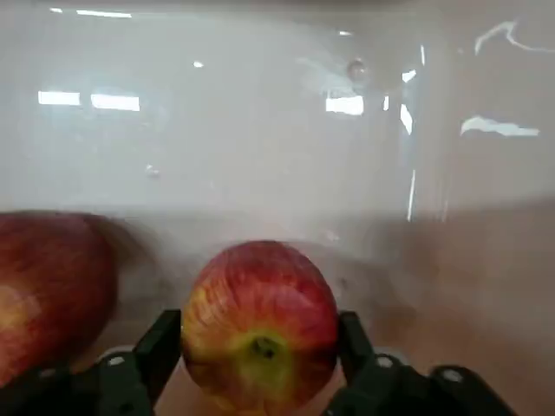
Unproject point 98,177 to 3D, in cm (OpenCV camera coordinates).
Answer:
(-9.3, -1.8, 17.2)

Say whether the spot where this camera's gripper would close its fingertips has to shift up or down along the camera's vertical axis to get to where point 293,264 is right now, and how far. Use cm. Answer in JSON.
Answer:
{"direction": "up", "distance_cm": 3.0}

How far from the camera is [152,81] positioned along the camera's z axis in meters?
0.167

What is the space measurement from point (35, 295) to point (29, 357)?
2.1cm

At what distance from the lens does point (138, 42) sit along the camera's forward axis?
0.539 ft

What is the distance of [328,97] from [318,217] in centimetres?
6.2

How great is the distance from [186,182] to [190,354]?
0.280ft

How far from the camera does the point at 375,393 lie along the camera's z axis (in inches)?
3.29

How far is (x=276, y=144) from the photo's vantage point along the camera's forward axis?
0.173 meters

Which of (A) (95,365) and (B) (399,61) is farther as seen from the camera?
(B) (399,61)

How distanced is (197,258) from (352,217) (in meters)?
0.085

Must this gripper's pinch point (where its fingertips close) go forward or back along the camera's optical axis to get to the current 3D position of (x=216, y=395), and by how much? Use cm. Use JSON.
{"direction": "back", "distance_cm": 3.1}

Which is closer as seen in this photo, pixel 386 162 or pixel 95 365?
pixel 95 365

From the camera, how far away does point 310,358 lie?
0.412ft

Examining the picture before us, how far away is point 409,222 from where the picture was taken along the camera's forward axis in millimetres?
178

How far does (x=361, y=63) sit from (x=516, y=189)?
0.343ft

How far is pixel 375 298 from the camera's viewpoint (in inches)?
7.28

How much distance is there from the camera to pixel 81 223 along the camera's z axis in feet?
0.530

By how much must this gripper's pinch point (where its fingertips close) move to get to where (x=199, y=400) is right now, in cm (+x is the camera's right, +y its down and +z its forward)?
(-3.5, 5.2, 2.6)

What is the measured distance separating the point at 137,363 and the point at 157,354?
1.3 cm

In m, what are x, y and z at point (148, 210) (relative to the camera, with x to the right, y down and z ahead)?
(-0.068, -0.001, 0.175)

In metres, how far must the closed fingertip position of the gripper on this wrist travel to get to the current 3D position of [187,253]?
0.055

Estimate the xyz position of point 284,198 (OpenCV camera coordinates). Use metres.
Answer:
(0.003, -0.007, 0.176)

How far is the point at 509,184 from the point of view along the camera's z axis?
0.572ft

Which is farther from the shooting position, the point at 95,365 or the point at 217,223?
the point at 217,223
